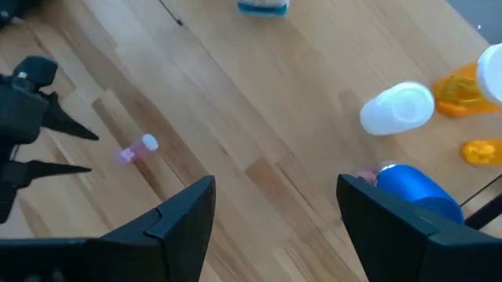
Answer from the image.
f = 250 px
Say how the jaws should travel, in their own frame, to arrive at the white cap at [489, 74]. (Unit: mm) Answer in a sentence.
Measured from the fingertips in the gripper's own frame, the white cap at [489, 74] lies 138 mm right, 40 mm up and 70 mm forward.
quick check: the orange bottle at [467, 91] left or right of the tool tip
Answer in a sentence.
The orange bottle at [467, 91] is positioned to the gripper's right.
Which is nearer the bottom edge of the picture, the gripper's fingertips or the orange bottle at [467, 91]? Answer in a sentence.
The gripper's fingertips are nearer the bottom of the picture than the orange bottle at [467, 91].
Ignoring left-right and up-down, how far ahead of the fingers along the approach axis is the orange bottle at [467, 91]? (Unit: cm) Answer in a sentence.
In the gripper's forward direction, the gap from the tips to the orange bottle at [467, 91] measures 9.2 cm.
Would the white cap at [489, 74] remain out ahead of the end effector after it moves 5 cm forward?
Yes.
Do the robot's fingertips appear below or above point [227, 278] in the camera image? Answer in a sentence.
The robot's fingertips appear above point [227, 278] in the camera image.
